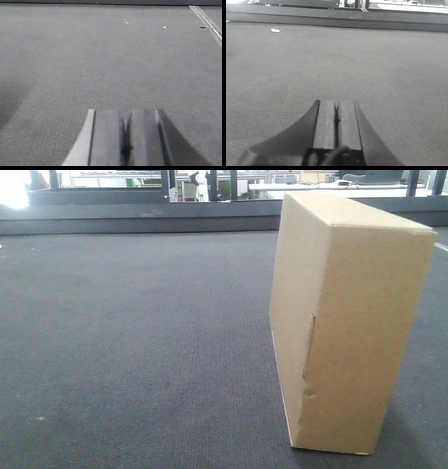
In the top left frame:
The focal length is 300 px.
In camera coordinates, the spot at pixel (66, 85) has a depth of 459 mm.
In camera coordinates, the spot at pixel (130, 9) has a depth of 856 mm.
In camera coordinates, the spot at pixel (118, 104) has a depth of 406 mm.
